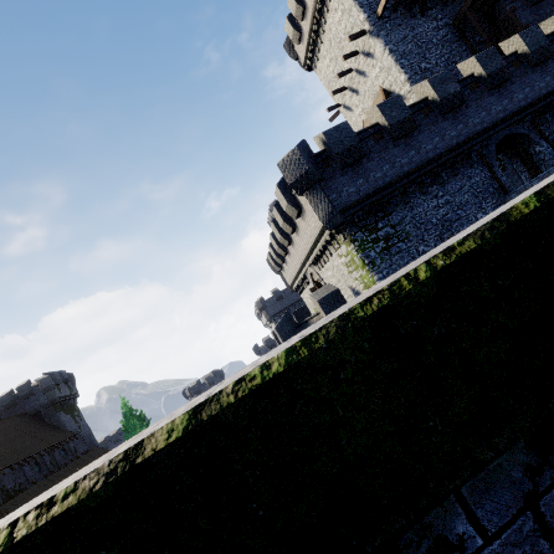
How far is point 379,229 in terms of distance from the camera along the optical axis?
58.8ft

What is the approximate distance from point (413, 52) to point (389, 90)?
2.67 meters

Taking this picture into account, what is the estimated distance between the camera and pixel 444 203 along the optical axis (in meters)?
18.3

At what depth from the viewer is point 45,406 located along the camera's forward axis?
54000mm

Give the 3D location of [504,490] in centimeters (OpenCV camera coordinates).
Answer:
(75, 69, 124)

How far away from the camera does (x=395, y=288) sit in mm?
1362

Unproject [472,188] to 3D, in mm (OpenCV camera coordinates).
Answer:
(9658, -4357, 18497)

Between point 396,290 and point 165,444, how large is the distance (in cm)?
88

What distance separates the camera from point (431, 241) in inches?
705

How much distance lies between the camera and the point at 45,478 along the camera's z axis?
4455 centimetres

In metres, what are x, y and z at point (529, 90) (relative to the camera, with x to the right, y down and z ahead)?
(13.07, -9.62, 19.10)

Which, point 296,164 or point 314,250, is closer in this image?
point 296,164

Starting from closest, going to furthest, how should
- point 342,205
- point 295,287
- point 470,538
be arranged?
point 470,538 < point 342,205 < point 295,287

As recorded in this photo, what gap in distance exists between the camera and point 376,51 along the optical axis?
2594 cm

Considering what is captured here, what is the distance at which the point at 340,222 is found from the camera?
1748 centimetres

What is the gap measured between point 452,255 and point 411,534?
92cm

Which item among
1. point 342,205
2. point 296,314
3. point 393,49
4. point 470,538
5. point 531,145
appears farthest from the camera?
point 296,314

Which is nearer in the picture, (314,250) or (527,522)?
(527,522)

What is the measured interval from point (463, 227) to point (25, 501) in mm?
41995

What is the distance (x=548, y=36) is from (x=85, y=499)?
27.6 meters

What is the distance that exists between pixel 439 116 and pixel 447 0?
13724 mm

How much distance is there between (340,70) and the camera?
31124mm

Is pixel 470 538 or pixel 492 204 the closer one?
pixel 470 538
